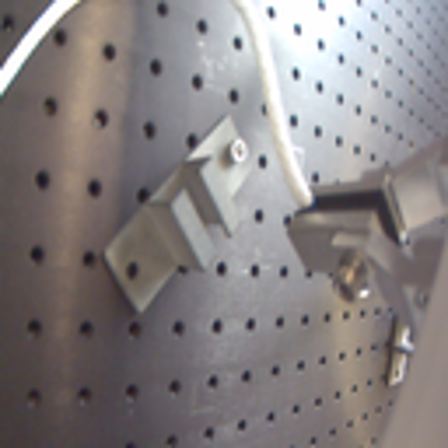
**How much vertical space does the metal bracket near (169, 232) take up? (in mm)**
It's 29 mm tall.

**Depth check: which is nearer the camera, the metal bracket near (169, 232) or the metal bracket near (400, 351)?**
The metal bracket near (169, 232) is closer.

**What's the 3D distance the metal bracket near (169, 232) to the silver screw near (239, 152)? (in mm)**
The distance is about 59 mm.

